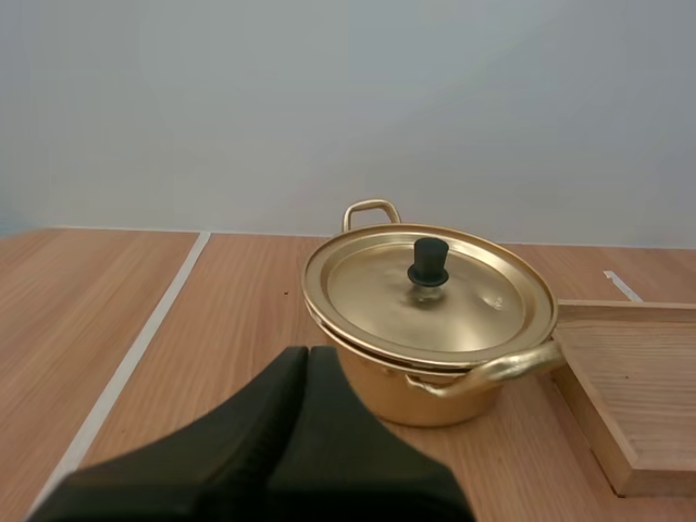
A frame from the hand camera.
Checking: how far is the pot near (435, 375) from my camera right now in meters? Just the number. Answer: 0.223
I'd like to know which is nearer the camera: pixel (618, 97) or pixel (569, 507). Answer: pixel (569, 507)
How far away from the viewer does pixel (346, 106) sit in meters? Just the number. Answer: 0.424
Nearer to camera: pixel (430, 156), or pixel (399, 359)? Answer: pixel (399, 359)
